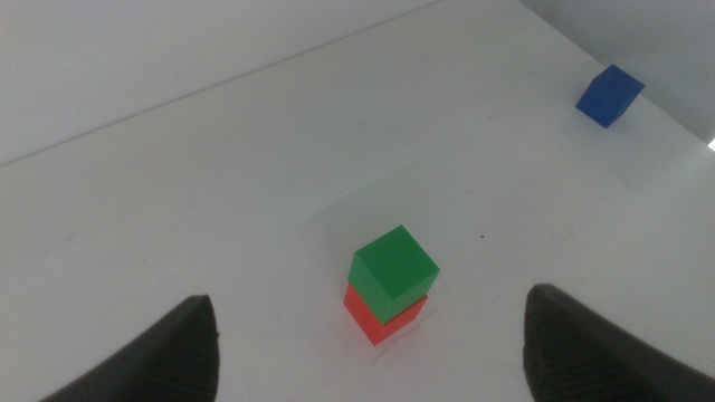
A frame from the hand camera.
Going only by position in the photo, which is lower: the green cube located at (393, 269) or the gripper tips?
the gripper tips
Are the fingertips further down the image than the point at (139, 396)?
no
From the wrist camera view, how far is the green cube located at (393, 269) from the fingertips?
0.282 m
